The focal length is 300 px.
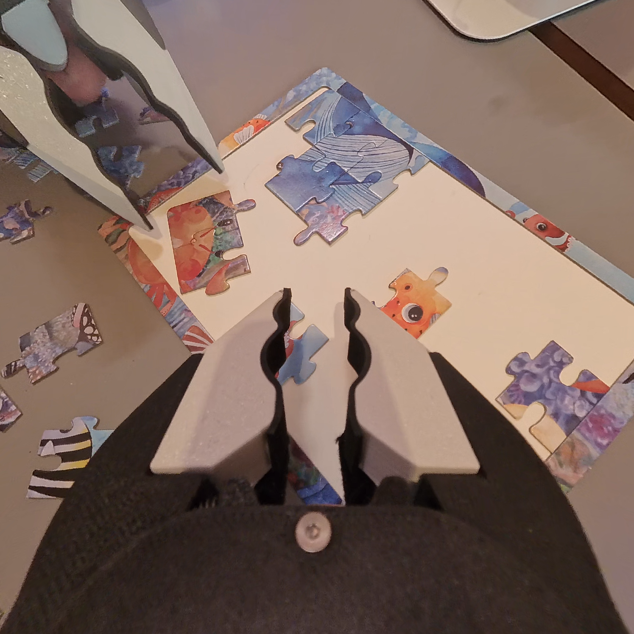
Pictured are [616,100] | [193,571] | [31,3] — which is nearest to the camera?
[193,571]

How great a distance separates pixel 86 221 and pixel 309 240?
0.163 metres

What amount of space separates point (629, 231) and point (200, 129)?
0.874 feet

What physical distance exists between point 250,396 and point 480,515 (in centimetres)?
5.4

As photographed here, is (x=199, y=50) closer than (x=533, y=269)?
No

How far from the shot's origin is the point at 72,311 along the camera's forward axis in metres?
0.197

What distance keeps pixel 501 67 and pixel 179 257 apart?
0.277 m

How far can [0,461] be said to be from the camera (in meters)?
0.171

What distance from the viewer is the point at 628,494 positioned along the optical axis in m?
0.141

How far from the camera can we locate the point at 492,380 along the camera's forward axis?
0.163 m

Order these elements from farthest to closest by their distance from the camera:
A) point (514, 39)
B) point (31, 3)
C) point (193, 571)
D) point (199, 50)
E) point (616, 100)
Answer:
point (199, 50) → point (514, 39) → point (616, 100) → point (31, 3) → point (193, 571)

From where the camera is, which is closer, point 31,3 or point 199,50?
point 31,3

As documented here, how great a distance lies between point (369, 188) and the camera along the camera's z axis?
0.209m

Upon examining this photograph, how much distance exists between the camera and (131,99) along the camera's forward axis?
256mm

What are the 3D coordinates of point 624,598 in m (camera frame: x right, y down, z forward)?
(0.132, 0.121, 0.129)

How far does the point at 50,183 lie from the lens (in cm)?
23.4

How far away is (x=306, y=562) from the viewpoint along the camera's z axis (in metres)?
0.045

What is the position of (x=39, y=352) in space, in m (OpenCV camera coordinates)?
(-0.173, 0.022, 0.190)

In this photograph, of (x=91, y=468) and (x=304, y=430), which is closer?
(x=91, y=468)

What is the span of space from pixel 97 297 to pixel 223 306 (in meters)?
0.086

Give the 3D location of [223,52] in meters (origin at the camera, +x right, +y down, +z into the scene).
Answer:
(-0.081, -0.228, 0.265)

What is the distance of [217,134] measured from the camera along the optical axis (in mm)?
236

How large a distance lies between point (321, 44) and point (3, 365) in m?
0.333
